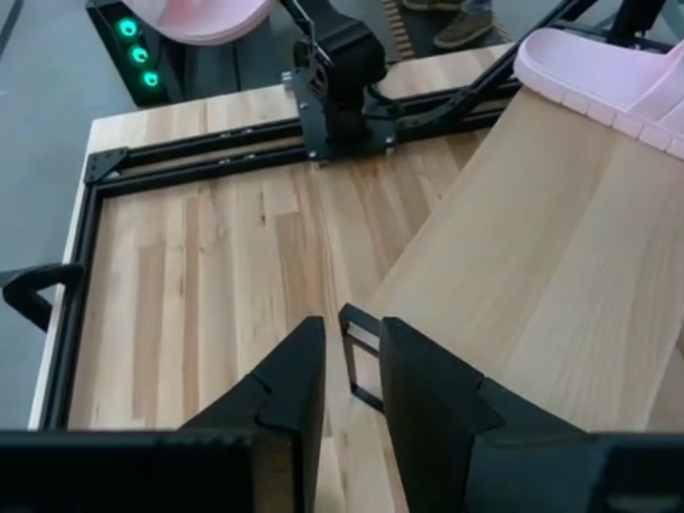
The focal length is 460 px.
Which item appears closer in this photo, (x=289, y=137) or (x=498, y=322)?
(x=498, y=322)

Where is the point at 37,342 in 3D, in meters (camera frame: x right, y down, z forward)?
(-1.032, 0.292, 1.497)

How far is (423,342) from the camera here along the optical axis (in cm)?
9.0

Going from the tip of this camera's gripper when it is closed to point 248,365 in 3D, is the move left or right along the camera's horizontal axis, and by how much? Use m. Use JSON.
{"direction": "left", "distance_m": 0.107}

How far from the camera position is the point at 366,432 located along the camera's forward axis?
1.486ft

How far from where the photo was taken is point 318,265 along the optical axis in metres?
0.564

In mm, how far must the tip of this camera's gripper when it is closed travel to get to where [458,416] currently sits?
48

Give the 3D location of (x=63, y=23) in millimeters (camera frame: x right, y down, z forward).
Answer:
(-1701, -1422, 2715)

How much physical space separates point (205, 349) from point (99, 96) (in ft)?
7.366

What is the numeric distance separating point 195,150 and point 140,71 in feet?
5.177

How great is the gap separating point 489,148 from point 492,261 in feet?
0.420

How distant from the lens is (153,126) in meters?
0.726

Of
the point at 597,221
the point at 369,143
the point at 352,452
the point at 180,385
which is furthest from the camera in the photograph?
the point at 369,143

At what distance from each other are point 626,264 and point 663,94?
152mm

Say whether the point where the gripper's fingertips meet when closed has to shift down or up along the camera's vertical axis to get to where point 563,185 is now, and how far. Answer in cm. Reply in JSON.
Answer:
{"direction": "up", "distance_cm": 8.2}

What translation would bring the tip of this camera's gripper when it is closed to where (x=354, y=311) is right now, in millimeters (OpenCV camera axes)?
(4, 18, 215)

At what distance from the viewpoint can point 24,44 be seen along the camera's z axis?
2.620 m

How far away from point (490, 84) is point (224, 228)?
40.3 cm

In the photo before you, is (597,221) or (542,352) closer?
(542,352)

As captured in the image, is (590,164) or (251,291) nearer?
(590,164)

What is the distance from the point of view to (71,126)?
7.042ft

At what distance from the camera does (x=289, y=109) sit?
2.367 ft

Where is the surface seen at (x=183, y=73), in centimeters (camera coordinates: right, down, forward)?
(-72.9, -83.7, 207.4)

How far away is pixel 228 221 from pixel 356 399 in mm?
292

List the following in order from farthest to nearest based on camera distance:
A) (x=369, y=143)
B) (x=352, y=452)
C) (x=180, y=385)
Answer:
(x=369, y=143) → (x=180, y=385) → (x=352, y=452)

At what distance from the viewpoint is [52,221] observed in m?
1.806

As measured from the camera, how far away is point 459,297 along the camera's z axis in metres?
0.360
